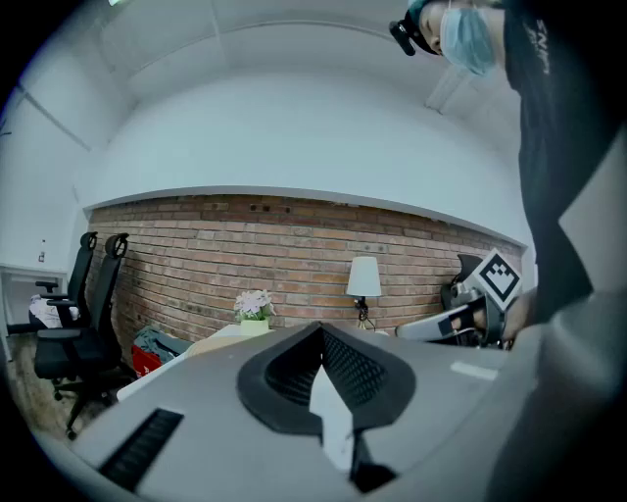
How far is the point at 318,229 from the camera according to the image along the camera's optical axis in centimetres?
79.2

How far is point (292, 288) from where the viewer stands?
72.9 cm

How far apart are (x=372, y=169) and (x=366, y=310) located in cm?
72.3

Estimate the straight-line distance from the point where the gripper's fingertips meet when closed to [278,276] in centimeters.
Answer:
65.8

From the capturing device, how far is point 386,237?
32.14 inches

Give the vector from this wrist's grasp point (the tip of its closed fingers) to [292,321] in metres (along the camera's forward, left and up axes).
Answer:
(0.592, 0.124, -0.306)

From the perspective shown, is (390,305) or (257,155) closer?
(257,155)

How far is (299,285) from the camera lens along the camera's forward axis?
2.411ft

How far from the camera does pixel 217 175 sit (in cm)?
64.7

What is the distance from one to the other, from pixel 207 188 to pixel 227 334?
0.744 m

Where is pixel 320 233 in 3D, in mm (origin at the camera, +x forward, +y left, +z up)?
(789, -30, 87)

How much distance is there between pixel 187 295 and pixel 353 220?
1.045 metres

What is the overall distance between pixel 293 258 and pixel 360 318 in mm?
442

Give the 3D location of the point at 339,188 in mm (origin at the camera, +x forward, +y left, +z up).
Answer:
(676, -116, 295)

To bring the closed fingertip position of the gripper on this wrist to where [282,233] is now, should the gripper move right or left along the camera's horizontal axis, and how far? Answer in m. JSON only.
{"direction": "left", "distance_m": 0.182}

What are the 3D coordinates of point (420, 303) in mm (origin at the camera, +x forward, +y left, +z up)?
(769, -647, -328)

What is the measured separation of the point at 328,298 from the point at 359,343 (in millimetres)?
690

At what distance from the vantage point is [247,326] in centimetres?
55.6

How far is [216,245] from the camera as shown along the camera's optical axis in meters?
0.733

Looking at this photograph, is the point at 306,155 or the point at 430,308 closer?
the point at 306,155

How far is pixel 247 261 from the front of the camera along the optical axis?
28.87 inches

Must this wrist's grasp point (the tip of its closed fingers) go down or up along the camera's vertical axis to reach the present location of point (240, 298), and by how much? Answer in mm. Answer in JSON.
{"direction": "down", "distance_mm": 160}

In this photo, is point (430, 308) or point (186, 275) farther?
point (430, 308)

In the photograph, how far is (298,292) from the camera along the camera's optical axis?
728 millimetres

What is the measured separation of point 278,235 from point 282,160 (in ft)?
1.292
